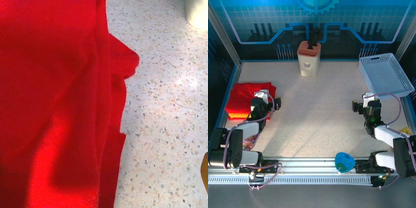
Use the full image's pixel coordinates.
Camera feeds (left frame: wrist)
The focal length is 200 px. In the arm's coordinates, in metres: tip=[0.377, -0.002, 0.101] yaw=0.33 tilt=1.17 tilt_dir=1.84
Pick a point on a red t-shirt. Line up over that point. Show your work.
Red t-shirt: at (13, 79)
Where the gripper would land: (84, 201)
Offset right in the image ≈ -0.045 m
Offset up in the image ≈ 0.035 m
Image right, in the arm's axes = (cos(yaw), sin(yaw)) = (cos(0.33), sin(0.33)) = (0.946, 0.324)
Image up, in the arm's axes = (-sin(yaw), cos(yaw)) = (-0.324, 0.946)
Move = offset right × image right + offset up × image up = -0.045 × (0.946, 0.324) + 0.035 × (-0.324, 0.946) = (-0.054, 0.019) m
Goal = tip + move = (0.377, -0.002) + (-0.054, 0.019) = (0.323, 0.017) m
Length of the move = √((-0.054)² + 0.019²) = 0.057 m
Already lined up (within 0.02 m)? 0.057 ≥ 0.02, so no
